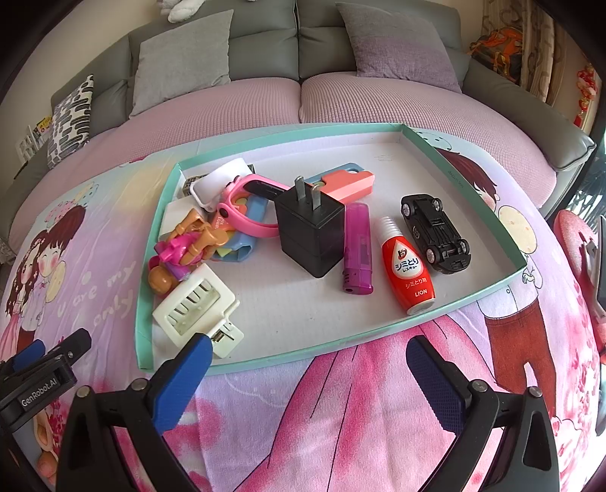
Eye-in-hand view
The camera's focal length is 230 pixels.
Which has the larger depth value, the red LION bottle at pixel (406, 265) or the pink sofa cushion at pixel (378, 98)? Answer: The pink sofa cushion is further away.
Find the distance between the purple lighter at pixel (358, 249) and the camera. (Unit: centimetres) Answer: Close to 16.1 centimetres.
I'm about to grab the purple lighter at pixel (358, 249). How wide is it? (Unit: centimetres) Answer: 1.9 centimetres, roughly.
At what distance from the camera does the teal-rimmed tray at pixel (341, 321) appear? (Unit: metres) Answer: 0.147 metres from the camera.
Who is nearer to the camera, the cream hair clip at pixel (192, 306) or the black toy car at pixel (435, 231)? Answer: Closer: the cream hair clip
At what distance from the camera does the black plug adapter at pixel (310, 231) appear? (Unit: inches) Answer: Somewhere near 5.1 inches.
